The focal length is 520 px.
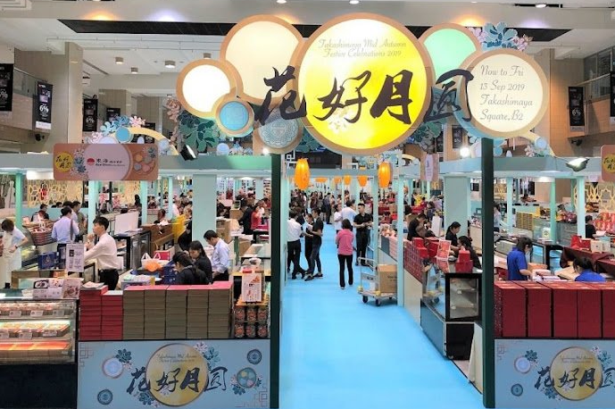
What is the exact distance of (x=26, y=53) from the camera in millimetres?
15874

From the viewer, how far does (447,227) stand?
9637 millimetres

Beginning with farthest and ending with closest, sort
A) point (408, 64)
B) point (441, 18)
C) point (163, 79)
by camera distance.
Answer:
point (163, 79)
point (441, 18)
point (408, 64)

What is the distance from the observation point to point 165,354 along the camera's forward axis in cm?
481

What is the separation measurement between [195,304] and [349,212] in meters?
10.5

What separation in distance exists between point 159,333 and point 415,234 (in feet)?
23.4

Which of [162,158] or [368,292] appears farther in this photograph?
[368,292]

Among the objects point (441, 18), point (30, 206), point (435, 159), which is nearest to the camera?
point (435, 159)

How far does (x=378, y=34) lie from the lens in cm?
429

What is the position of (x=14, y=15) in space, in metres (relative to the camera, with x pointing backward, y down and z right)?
(-12.36, -4.53, -7.02)

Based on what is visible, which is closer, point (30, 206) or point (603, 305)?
point (603, 305)

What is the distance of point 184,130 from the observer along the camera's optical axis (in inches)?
228

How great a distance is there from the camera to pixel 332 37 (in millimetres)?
4298

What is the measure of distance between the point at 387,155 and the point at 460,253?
16.4ft

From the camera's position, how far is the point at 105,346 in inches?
188

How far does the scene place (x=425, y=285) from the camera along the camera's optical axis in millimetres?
7454

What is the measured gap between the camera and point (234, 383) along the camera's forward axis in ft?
16.0

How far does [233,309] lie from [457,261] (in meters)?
3.21

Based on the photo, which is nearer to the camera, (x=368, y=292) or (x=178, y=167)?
(x=178, y=167)

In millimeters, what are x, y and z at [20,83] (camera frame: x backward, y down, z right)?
(-15391, -3612, -8559)

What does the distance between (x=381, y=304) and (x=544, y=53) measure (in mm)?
11554

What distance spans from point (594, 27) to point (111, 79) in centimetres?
1657

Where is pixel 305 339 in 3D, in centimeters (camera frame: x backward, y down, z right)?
(-715, 188, -2)
